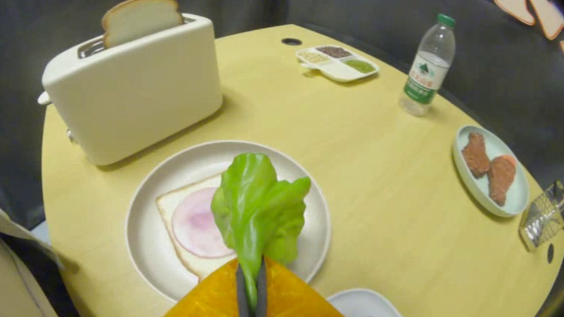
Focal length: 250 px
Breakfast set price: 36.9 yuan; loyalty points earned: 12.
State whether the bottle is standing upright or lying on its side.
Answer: The bottle is standing upright.
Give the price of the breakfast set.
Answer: The breakfast set costs 36.9 yuan.
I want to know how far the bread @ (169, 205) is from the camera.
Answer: 22.3 cm
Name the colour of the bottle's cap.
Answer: The bottle's cap is green.
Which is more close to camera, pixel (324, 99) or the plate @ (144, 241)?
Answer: the plate @ (144, 241)
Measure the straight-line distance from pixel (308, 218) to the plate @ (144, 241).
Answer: 17.0 cm
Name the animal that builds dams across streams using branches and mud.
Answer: The beaver.
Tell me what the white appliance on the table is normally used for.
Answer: Toasting slices of bread.
